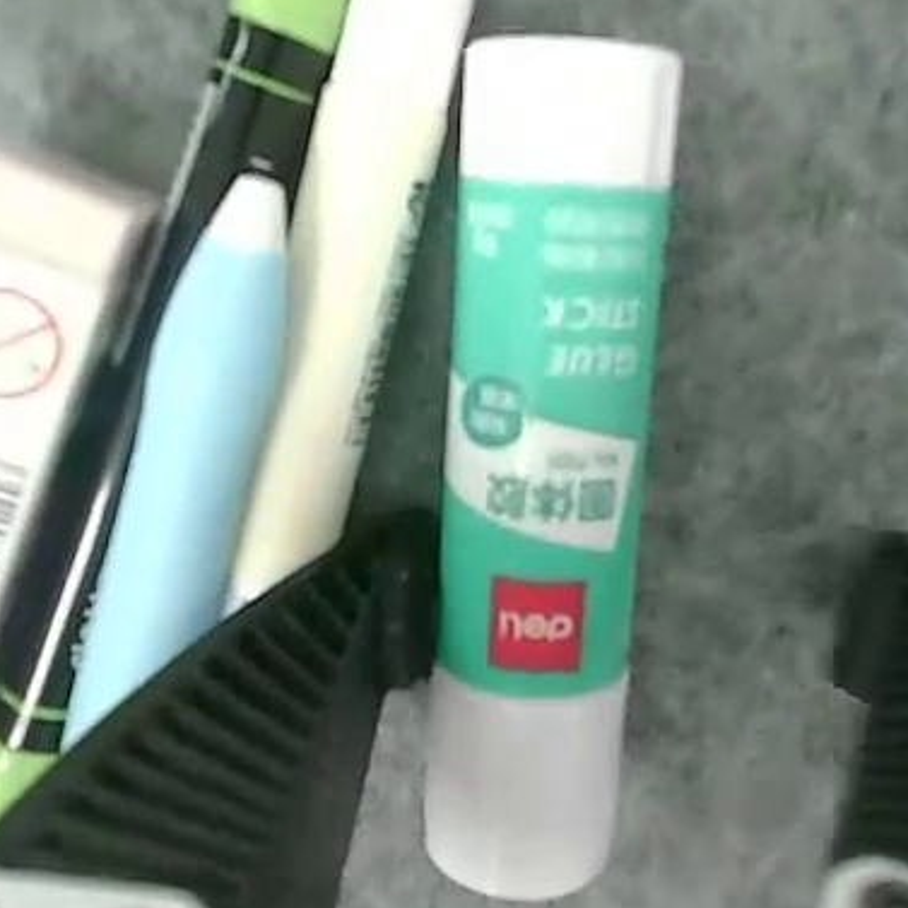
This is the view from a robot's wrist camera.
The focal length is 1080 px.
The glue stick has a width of 0.020 m.
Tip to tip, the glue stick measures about 0.088 m.
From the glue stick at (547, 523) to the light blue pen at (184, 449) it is 0.036 m.
